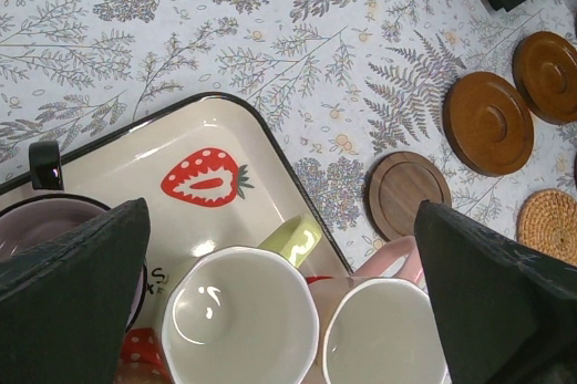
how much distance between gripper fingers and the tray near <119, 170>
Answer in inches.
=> About 9.0 in.
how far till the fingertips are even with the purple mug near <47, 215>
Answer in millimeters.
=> Around 59 mm to go.
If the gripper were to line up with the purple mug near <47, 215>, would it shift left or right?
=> Left, judging by the image.
